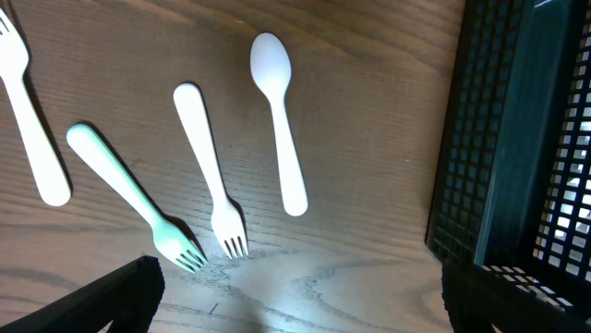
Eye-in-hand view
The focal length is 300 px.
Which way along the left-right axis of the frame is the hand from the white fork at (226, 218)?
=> right
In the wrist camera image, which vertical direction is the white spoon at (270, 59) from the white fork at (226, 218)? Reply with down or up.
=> up
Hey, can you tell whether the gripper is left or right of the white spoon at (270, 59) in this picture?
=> right
